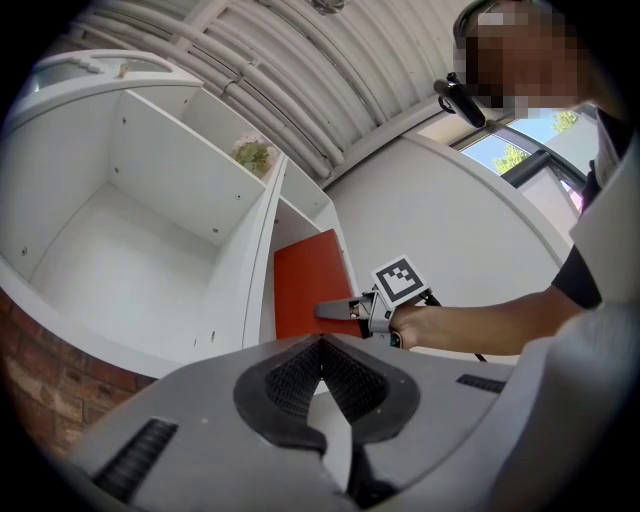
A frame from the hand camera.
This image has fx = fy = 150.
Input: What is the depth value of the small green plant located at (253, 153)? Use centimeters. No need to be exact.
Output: 38 centimeters
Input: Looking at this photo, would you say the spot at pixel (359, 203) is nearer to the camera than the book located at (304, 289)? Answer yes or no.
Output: No
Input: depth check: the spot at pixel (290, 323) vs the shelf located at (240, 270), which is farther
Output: The spot at pixel (290, 323)
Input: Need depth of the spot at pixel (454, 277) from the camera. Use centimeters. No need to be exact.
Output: 51 centimeters
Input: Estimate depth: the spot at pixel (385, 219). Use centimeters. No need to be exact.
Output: 89 centimeters
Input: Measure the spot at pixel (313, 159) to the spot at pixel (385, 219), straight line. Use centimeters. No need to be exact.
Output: 72 centimeters
